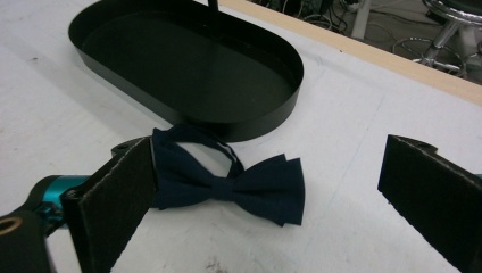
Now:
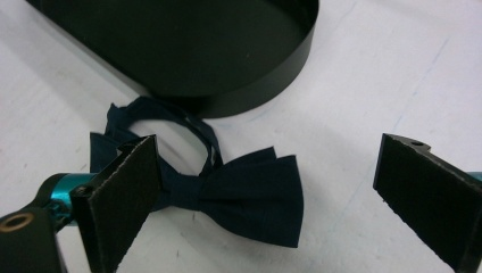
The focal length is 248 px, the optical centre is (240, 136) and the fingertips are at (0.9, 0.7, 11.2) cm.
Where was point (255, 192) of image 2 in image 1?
[273, 185]
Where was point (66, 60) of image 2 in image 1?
[107, 96]
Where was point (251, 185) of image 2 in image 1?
[271, 179]
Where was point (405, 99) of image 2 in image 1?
[362, 132]
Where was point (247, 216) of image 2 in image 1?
[266, 203]
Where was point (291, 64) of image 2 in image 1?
[287, 106]
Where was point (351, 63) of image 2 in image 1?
[325, 108]
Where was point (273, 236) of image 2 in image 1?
[285, 217]
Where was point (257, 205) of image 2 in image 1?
[273, 195]
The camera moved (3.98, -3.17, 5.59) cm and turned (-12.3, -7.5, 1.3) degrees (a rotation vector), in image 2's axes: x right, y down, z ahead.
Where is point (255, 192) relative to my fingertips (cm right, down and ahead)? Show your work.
In image 1: (273, 185)
Lens distortion: small
Corrected for the turn = (273, 185) rotated by (12.3, 7.5, -1.3) degrees = (307, 131)
Shift in y = 131 − 192 = -61 px
Pixels from centre = 131 − 136 = -5 px
Depth = (focal length × move down − pixels from centre × move ahead) / shift = (248 × (-3.17) − (-5) × 5.59) / (-61) = (-786.16 − (-27.95)) / (-61) = -758.21 / (-61) = 12.4 cm
Right of the camera = (x − centre x) × depth / focal length = (255 − 240) × 12.4 / 248 = 0.8 cm
Down from the camera = (y − centre y) × depth / focal length = (192 − 136) × 12.4 / 248 = 2.8 cm
Offset = (right, down, depth) − fingertips = (0.8, 2.8, 12.4) − (0.9, 0.7, 11.2) = (-0.1, 2.1, 1.2) cm
Between the fingers? no
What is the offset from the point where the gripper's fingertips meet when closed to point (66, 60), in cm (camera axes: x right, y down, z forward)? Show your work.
In image 1: (107, 96)
Lens distortion: small
Corrected for the turn = (107, 96) rotated by (12.3, 7.5, -1.3) degrees = (139, 45)
Shift in x = 139 − 66 = 73 px
Pixels from centre = 139 − 240 = -101 px
Depth = (focal length × move right − pixels from centre × move ahead) / shift = (248 × 3.98 − (-101) × 5.59) / 73 = (987.04 − (-564.59)) / 73 = 1551.63 / 73 = 21.3 cm
Right of the camera ≈ -15.2 cm
Down from the camera ≈ -6.5 cm
Offset = (right, down, depth) − fingertips = (-15.2, -6.5, 21.3) − (0.9, 0.7, 11.2) = (-16.1, -7.2, 10.1) cm
Between the fingers? no
